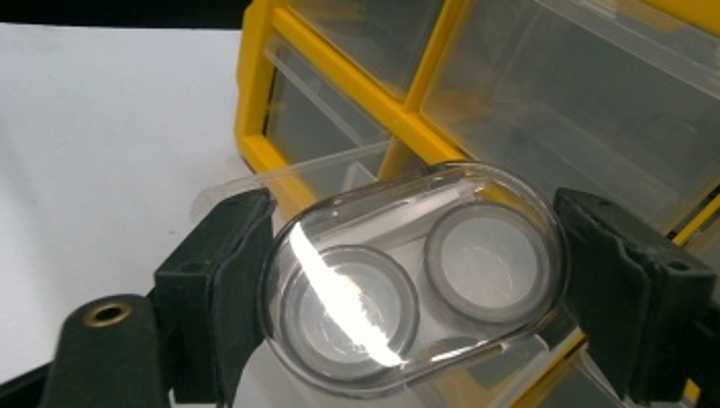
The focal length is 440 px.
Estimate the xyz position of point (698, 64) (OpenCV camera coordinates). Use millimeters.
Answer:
(98, -41, 123)

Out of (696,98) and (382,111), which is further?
(382,111)

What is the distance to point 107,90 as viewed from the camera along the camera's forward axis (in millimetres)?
357

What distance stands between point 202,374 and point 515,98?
15.2cm

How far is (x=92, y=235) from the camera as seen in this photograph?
0.837 ft

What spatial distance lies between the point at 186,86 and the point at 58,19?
204 mm

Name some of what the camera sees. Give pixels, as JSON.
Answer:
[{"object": "case", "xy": [382, 302]}]

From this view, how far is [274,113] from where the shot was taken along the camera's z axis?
31.4 cm

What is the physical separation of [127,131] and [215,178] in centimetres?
7.7

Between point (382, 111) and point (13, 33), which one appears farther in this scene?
point (13, 33)

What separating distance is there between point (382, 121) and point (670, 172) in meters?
0.125

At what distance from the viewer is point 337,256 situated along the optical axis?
0.256ft

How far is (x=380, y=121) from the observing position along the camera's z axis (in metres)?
0.224

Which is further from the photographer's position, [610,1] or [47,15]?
[47,15]

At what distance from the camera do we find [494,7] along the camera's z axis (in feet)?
0.559

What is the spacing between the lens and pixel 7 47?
360 millimetres

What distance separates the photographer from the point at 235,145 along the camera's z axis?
0.355m

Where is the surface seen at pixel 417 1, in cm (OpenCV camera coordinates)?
(2.6, -9.2, 19.7)
